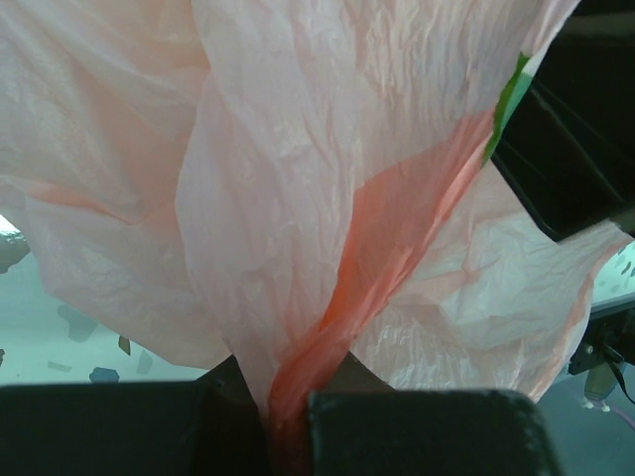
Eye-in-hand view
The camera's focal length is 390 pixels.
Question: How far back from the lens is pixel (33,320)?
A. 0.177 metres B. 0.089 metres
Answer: A

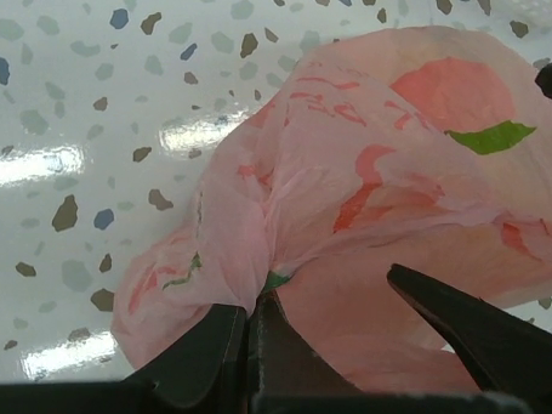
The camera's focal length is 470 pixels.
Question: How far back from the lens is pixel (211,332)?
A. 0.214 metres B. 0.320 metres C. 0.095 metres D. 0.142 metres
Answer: C

